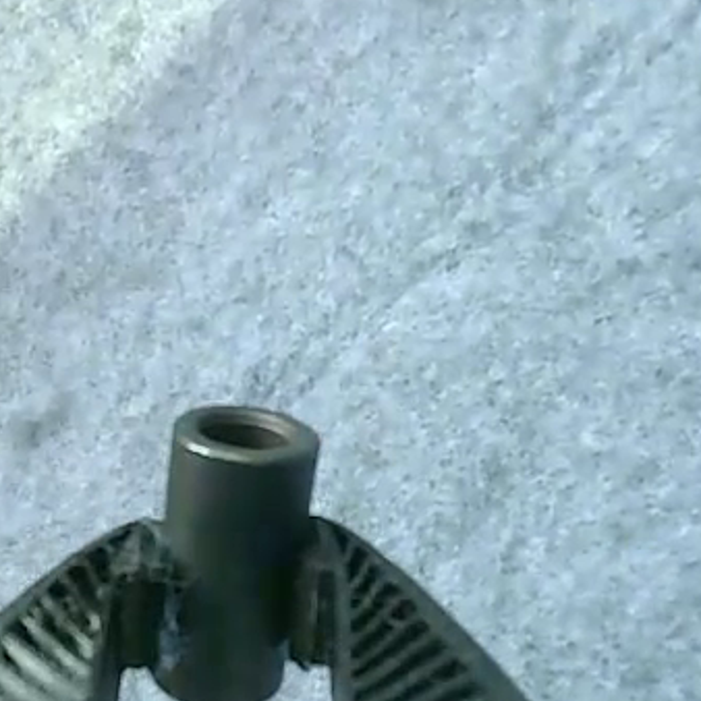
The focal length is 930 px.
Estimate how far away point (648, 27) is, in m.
0.180
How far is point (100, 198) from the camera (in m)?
0.220
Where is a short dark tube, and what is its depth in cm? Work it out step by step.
Pixel: (239, 527)
Opposite edges: (174, 554), (296, 563)
Size in the image = √((296 - 174)² + (563 - 554)²) = 122 px
True size ≈ 1.4 cm
Depth = focal length × true size / size in the image = 930 × 1.4 / 122 = 10.7 cm
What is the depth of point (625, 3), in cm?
18.3
